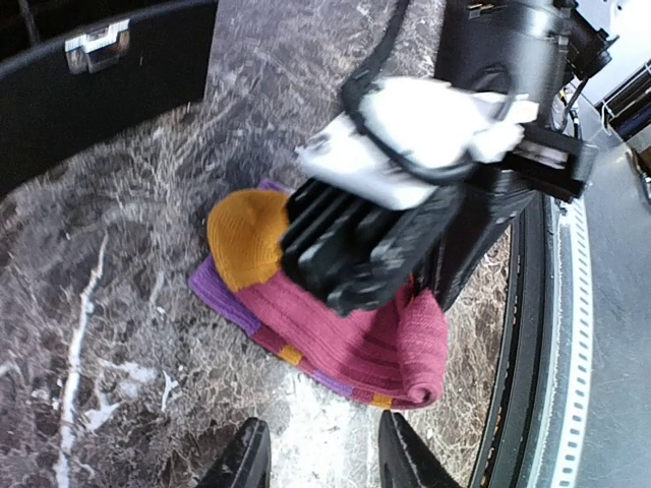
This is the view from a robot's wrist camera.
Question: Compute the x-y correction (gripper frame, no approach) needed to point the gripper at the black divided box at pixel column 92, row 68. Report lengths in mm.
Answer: left 103 mm, up 108 mm

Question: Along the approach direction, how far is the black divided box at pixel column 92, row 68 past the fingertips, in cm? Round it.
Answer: ~8 cm

